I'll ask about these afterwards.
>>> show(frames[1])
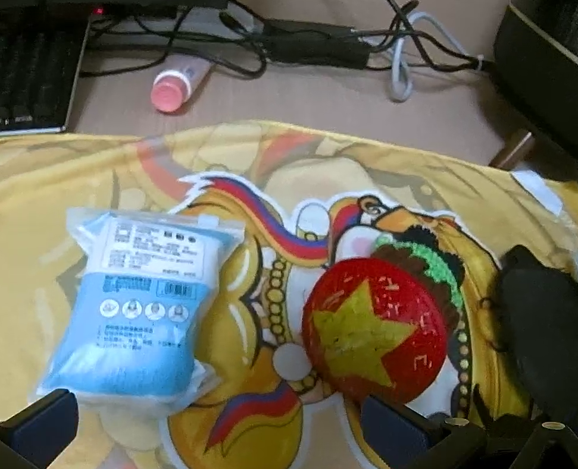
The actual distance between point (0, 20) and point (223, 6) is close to 22.4 centimeters.
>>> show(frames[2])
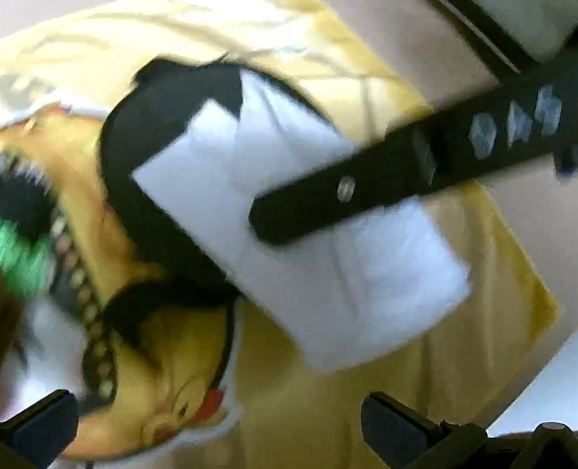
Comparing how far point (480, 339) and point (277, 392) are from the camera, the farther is point (480, 339).
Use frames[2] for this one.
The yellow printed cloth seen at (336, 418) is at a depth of 18.6 centimeters.
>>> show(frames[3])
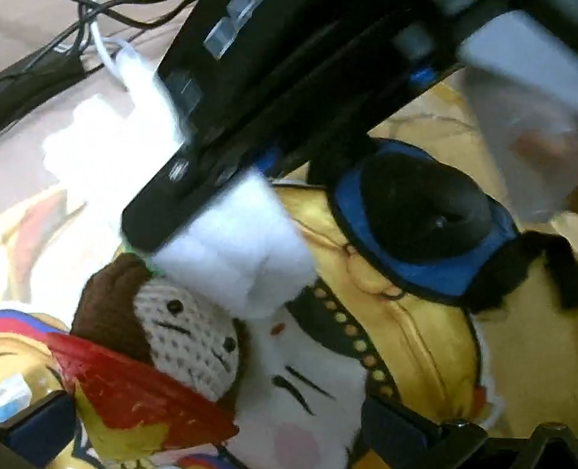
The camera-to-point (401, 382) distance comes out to 19.4 centimeters.
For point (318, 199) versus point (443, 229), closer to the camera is point (443, 229).
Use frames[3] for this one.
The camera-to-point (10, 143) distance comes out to 31.3 centimeters.
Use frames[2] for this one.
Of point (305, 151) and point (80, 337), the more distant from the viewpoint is point (80, 337).
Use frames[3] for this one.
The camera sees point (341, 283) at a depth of 22.8 centimeters.
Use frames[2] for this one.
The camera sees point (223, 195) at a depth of 15.1 centimeters.
